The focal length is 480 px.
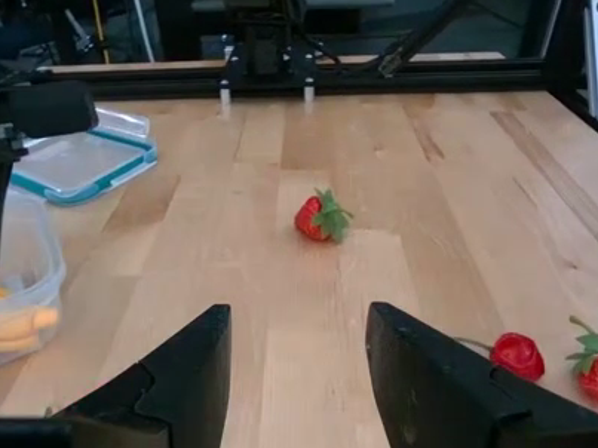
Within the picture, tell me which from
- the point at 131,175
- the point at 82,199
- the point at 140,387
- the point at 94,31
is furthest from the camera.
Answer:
the point at 94,31

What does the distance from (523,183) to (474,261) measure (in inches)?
5.32

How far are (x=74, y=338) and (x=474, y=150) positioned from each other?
15.94 inches

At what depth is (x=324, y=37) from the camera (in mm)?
902

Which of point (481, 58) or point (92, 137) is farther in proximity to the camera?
point (481, 58)

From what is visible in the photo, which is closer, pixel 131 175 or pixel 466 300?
pixel 466 300

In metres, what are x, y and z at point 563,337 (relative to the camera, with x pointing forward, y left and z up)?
(0.289, -0.153, -0.066)

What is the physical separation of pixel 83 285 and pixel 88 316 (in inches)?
1.32

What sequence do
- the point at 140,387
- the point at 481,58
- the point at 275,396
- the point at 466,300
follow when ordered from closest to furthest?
the point at 140,387
the point at 275,396
the point at 466,300
the point at 481,58

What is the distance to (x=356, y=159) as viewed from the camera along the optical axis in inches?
18.96

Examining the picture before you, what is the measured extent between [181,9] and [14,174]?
1.908ft

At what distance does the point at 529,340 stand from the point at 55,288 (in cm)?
25.7

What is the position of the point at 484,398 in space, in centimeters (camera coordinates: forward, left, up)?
(6.6, -2.5, -2.4)

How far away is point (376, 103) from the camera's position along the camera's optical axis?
0.610 meters

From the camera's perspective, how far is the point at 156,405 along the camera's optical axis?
0.197 ft

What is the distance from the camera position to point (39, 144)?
50.2 centimetres

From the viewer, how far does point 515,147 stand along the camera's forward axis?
50.4 cm

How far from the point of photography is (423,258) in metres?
0.351

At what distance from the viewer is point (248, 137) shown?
529 millimetres

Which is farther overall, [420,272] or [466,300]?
[420,272]

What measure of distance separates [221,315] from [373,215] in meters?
0.311

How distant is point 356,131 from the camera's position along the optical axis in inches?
21.30

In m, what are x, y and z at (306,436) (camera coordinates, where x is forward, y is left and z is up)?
(0.230, -0.003, -0.104)
